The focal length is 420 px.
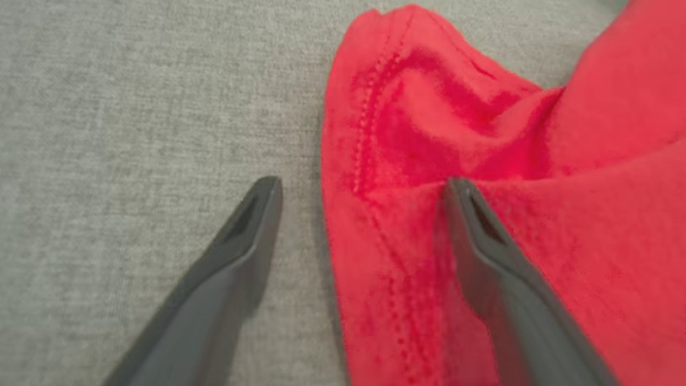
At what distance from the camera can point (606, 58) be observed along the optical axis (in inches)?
4.78

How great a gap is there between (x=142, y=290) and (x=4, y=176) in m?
0.043

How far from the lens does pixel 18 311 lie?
0.080 m

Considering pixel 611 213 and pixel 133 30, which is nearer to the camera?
pixel 611 213

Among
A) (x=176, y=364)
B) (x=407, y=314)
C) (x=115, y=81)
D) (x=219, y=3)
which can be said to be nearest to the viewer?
(x=176, y=364)

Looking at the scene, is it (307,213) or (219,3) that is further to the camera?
(219,3)

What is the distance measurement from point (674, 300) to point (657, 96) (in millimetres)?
62

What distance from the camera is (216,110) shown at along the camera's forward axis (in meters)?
0.113

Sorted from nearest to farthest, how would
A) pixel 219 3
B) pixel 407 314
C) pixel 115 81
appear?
pixel 407 314
pixel 115 81
pixel 219 3

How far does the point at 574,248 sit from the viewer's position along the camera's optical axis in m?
0.096

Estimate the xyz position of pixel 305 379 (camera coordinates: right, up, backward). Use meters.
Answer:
(-0.007, -0.037, -0.084)

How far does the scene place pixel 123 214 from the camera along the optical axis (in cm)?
9.3

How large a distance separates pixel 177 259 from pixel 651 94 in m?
0.138

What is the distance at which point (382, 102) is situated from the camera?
114mm

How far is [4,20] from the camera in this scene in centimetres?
11.6

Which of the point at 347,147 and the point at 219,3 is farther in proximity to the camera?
the point at 219,3

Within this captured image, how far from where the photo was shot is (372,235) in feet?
0.317

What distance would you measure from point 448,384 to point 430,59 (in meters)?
0.086

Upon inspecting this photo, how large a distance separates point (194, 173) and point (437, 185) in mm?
61

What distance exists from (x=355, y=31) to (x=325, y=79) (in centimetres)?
1.7

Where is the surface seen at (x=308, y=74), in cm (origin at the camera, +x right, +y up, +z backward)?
(-1.1, 3.7, -12.7)

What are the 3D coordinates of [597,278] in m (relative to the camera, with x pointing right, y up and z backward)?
(0.059, -0.020, -0.095)

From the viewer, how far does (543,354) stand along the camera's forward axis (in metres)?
0.065
